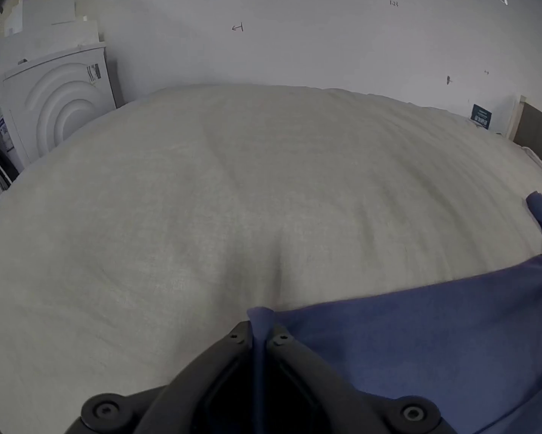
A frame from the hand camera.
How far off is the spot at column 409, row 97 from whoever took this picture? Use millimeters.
759mm
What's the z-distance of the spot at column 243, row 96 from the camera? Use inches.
18.8in
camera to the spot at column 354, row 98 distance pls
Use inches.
22.1in
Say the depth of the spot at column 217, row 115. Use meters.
0.347m
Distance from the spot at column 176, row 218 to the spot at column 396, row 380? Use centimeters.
18.1cm
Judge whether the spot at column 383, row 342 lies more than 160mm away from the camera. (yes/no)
no
